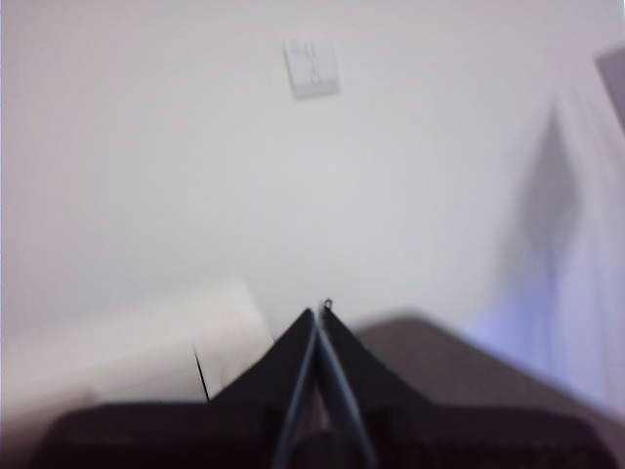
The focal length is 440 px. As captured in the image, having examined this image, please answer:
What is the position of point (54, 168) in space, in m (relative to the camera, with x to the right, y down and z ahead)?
(-0.396, -0.096, 0.660)

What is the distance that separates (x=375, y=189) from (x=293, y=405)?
2.485ft

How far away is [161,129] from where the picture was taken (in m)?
0.699

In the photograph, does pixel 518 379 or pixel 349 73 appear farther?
pixel 349 73

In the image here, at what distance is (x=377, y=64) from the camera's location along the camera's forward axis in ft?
2.609

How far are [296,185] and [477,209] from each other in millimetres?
384

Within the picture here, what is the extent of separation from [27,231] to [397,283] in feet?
2.088

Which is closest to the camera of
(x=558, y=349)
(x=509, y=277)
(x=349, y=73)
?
(x=349, y=73)

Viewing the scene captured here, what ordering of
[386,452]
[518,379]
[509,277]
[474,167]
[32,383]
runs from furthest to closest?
[509,277], [474,167], [518,379], [32,383], [386,452]

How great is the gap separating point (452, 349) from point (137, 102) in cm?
62.7

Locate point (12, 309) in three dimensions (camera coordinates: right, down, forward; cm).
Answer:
(-47.0, 11.6, 67.3)

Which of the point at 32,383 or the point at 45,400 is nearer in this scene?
the point at 45,400

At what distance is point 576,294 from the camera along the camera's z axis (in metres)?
1.016

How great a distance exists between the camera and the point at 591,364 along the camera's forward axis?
3.488 feet

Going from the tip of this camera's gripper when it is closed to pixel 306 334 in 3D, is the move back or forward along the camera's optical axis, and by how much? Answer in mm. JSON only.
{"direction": "back", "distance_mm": 24}

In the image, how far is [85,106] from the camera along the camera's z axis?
66.5 cm

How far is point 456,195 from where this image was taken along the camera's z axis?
2.886ft

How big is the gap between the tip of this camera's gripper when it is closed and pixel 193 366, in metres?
0.262

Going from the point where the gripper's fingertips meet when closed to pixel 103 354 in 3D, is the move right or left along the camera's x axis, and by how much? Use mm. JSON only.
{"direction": "left", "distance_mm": 193}

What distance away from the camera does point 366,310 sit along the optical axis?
85.9 centimetres

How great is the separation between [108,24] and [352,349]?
73.1 cm

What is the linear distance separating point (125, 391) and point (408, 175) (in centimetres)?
63.6

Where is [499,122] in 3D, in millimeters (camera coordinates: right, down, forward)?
(359, -221, 885)

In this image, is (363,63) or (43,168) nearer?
(43,168)

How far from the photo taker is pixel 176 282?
739 millimetres

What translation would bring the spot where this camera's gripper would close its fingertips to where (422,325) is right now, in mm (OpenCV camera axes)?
(186, 143, 667)

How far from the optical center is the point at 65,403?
0.331 meters
